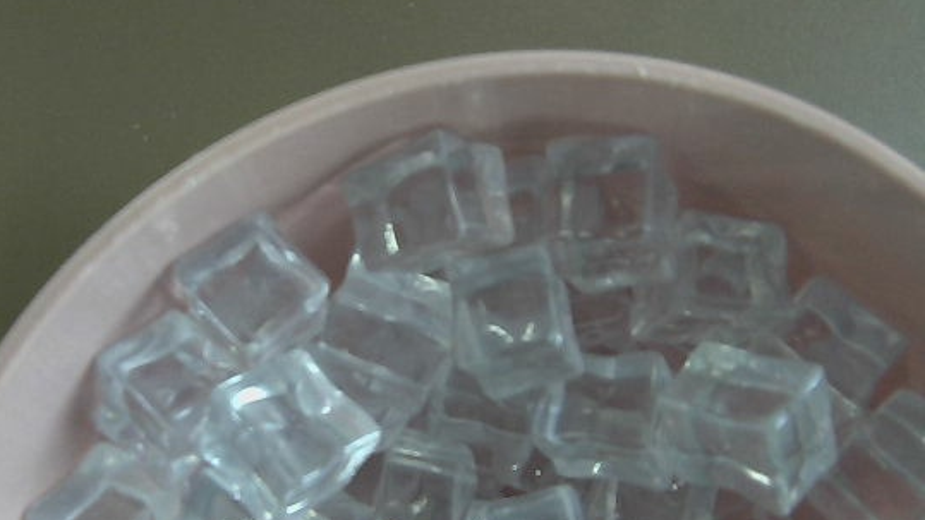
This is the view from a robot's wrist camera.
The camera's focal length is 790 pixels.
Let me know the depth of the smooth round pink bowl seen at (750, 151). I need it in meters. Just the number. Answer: 0.135
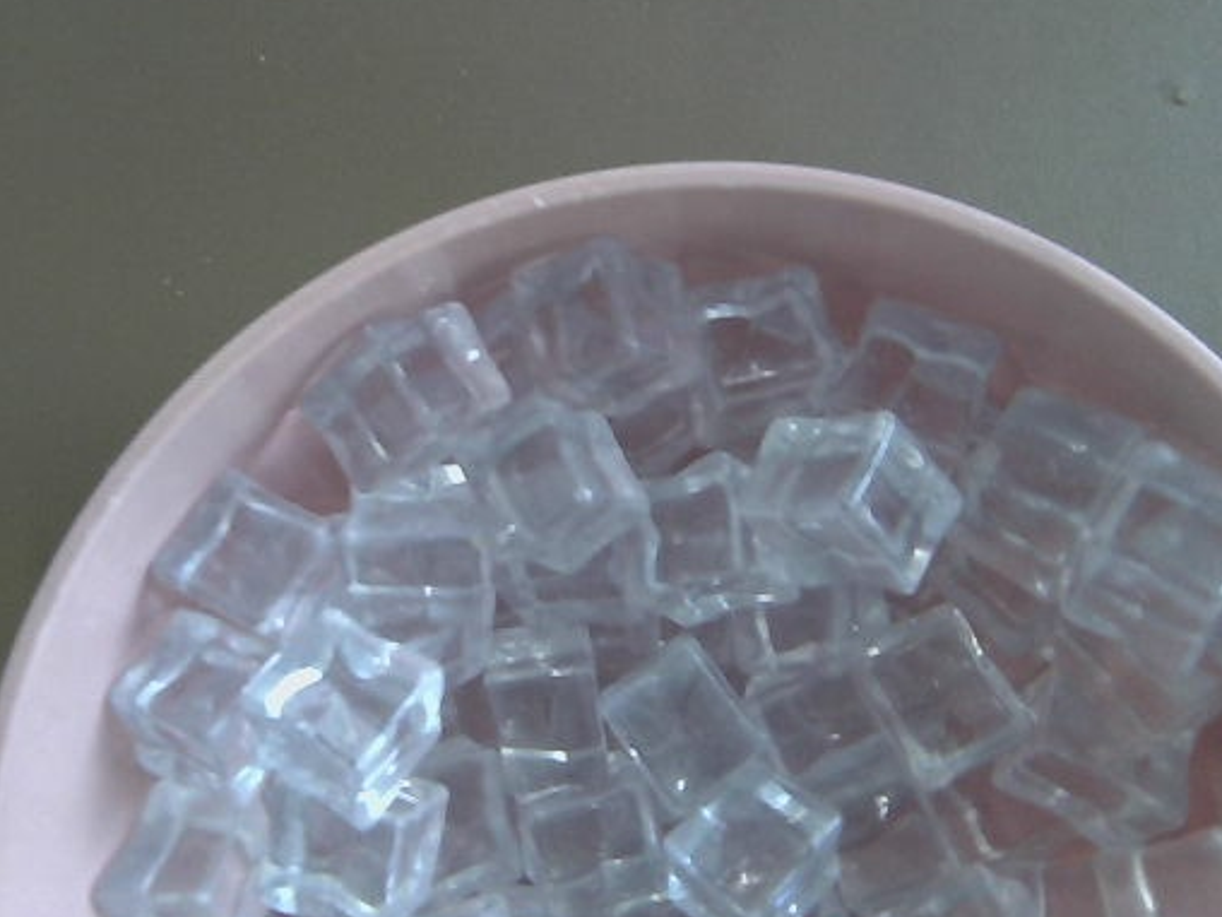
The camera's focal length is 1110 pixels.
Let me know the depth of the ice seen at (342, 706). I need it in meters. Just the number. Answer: 0.183
